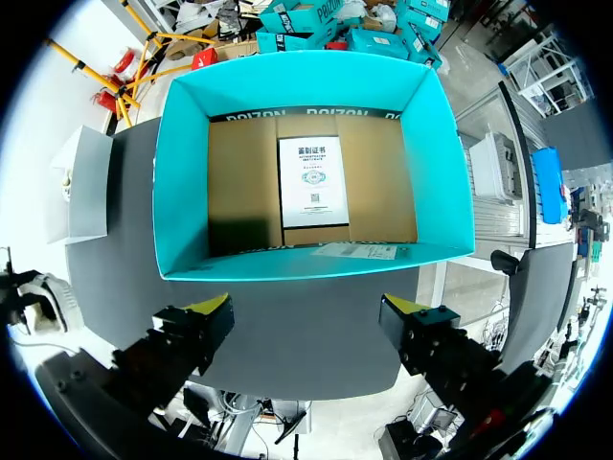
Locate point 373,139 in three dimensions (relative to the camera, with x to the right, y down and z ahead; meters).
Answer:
(0.122, -0.167, 0.339)

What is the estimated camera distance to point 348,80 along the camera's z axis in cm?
24.7

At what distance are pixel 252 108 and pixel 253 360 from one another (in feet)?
1.65

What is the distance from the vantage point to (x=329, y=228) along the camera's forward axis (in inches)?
13.54

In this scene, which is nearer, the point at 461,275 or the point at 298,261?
the point at 298,261

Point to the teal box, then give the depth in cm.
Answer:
(182, 192), 25.3 cm

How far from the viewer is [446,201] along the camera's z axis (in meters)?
0.24

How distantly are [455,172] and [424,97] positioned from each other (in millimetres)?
137

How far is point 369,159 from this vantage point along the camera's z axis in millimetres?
340

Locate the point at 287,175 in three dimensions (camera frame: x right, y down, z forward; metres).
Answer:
(-0.035, -0.091, 0.342)

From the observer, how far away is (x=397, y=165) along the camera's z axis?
1.114ft

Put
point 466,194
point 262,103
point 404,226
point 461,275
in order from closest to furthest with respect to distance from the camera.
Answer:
point 466,194 → point 262,103 → point 404,226 → point 461,275

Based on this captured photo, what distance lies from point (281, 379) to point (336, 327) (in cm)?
18.5

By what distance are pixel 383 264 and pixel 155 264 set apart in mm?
442

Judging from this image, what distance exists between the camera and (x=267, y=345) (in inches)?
13.80

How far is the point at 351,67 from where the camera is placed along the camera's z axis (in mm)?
219

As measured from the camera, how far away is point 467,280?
1.12 meters

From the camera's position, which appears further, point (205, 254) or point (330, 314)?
point (330, 314)
